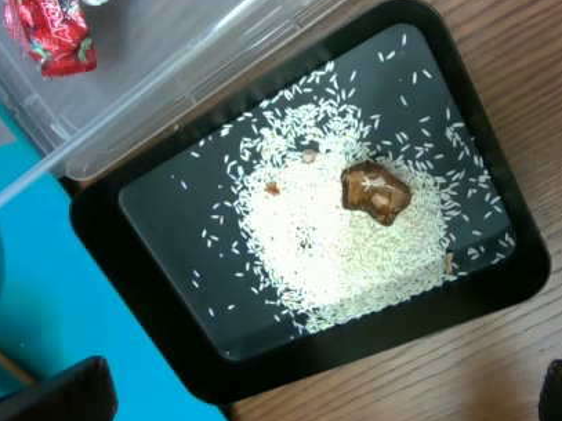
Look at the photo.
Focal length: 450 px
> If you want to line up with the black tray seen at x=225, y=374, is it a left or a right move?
left
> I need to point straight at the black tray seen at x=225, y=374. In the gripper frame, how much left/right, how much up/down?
8.1 centimetres left / 19.2 centimetres down
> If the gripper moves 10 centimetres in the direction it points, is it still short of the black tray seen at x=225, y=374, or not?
yes
